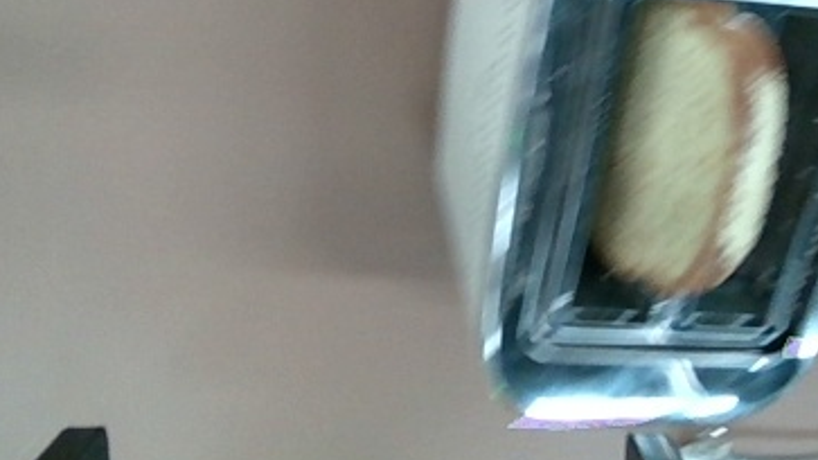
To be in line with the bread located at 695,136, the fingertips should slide 10 centimeters right.
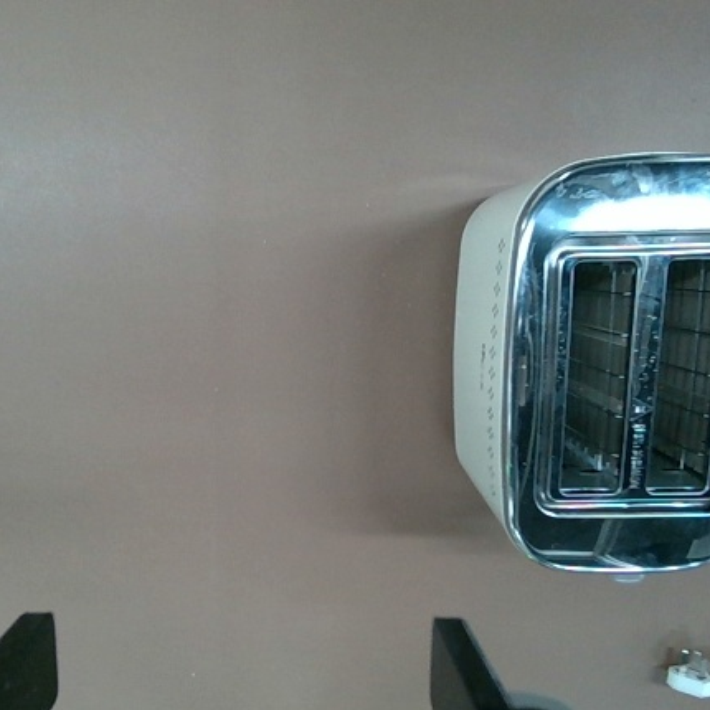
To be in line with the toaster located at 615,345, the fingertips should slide 21 centimeters right.
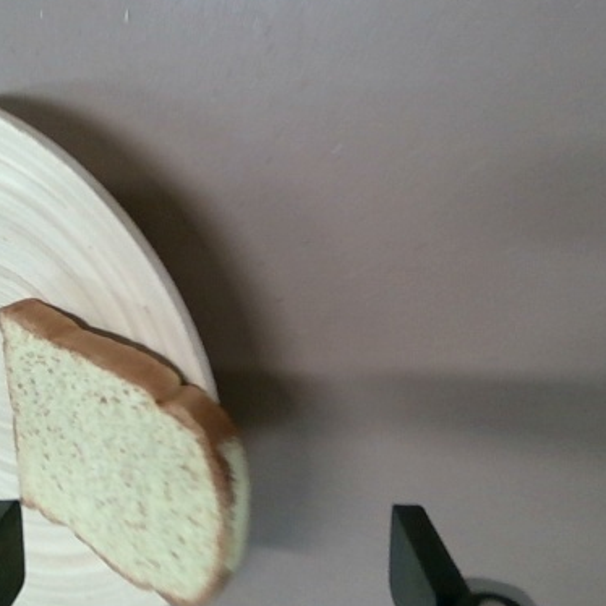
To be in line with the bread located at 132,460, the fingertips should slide 4 centimeters left.
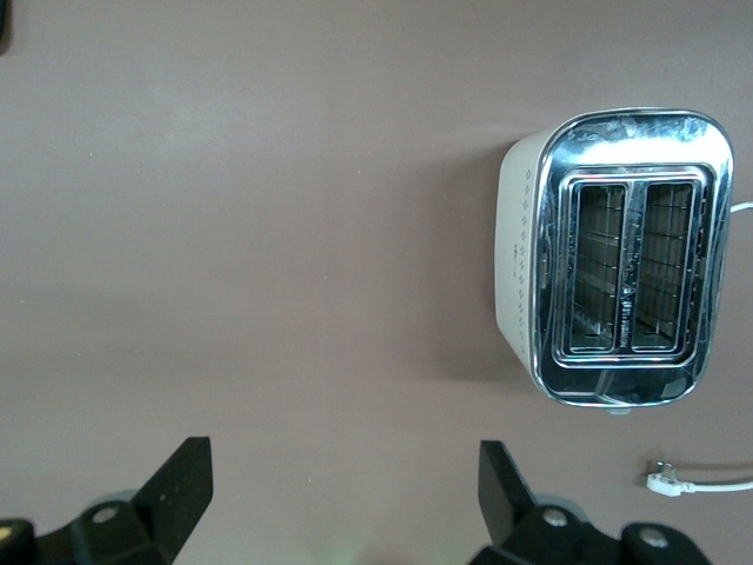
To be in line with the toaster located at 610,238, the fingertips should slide 21 centimeters right.
